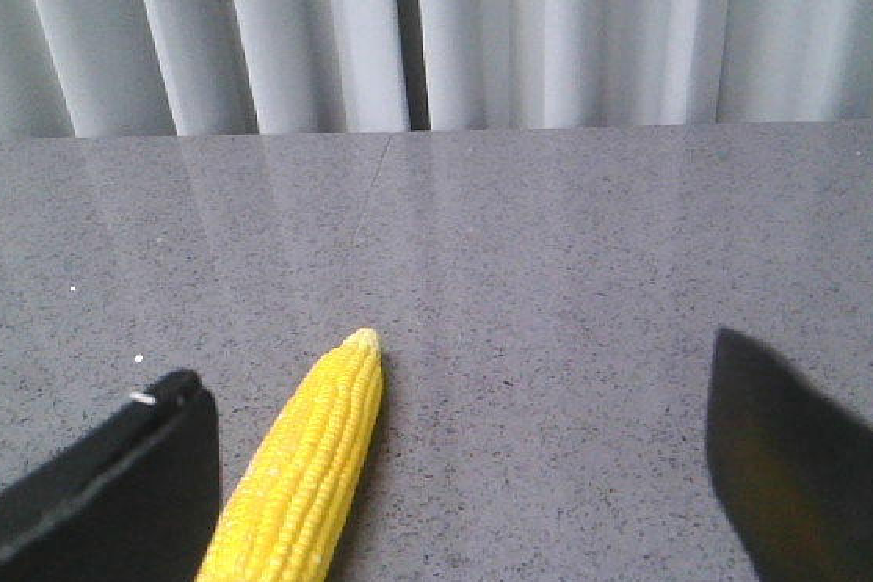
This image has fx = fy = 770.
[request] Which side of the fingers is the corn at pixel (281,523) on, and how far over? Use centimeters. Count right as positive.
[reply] -7.4
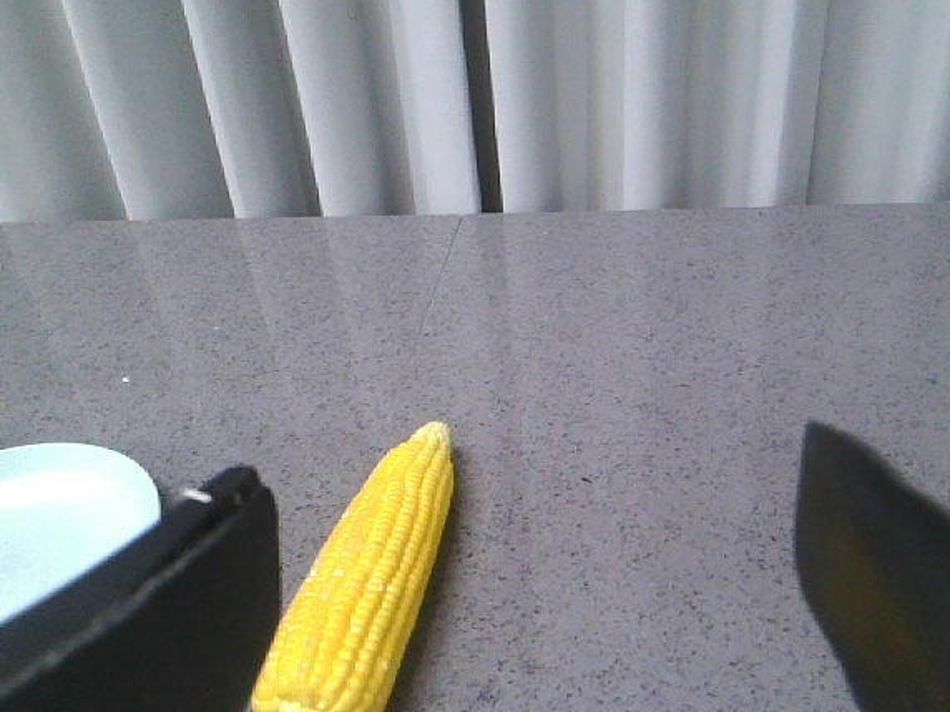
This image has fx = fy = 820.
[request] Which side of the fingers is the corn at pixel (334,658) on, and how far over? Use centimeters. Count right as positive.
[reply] -7.6
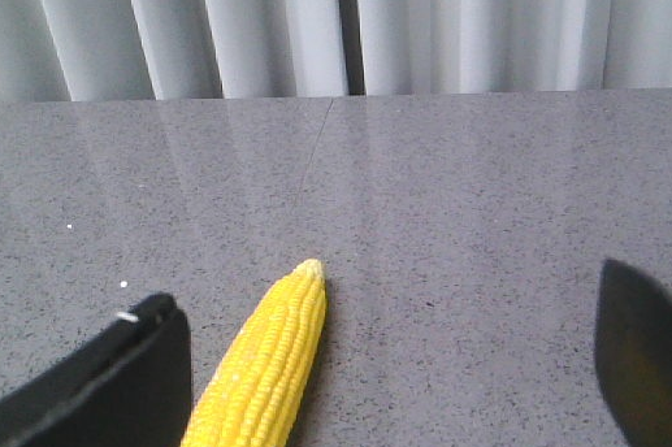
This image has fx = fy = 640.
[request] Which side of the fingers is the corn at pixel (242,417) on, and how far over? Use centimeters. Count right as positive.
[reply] -7.5
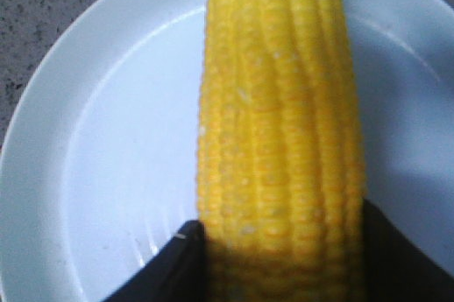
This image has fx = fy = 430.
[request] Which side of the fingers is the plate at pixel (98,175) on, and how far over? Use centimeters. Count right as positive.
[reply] -7.4
